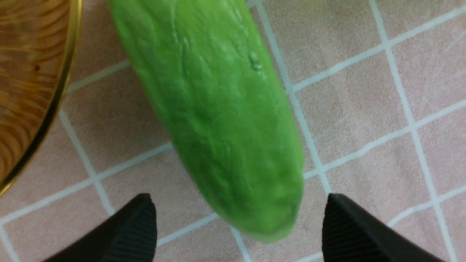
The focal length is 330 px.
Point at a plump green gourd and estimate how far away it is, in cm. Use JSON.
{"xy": [194, 46], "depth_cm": 11.1}
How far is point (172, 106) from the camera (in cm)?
11.8
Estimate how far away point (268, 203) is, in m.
0.128
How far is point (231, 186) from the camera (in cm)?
12.5
